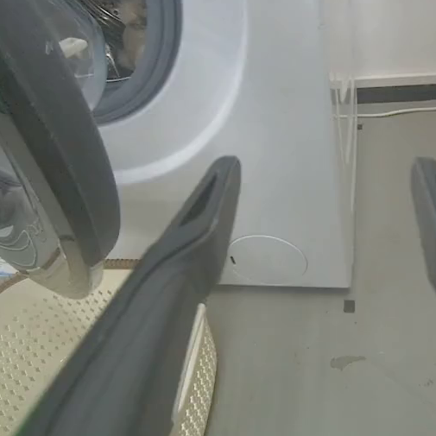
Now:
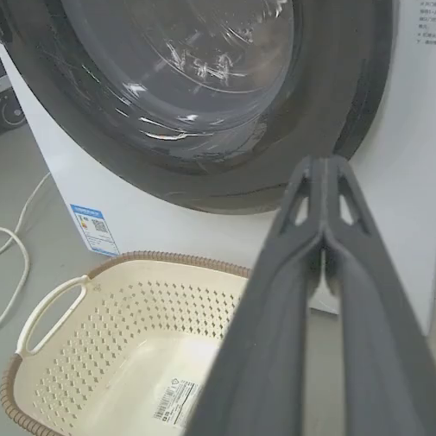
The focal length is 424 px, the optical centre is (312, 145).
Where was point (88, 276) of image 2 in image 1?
out of view
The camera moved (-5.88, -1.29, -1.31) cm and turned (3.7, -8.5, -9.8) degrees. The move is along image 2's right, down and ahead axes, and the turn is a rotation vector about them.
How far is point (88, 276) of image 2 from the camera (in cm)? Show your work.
In image 1: out of view, so can't triangulate
Estimated depth ≈ 56.3 cm
